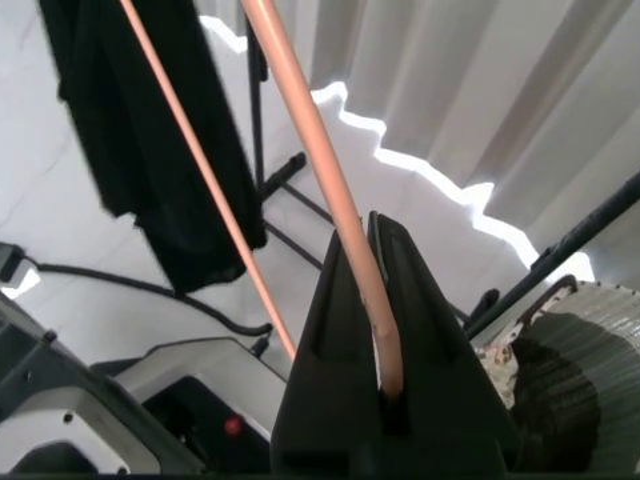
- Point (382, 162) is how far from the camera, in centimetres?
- 143.3 centimetres
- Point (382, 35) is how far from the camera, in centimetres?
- 119.8 centimetres
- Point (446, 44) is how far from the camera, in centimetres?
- 106.8 centimetres
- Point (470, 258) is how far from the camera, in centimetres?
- 129.7 centimetres
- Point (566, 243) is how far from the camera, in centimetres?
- 68.2 centimetres
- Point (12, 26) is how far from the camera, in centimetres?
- 157.9 centimetres
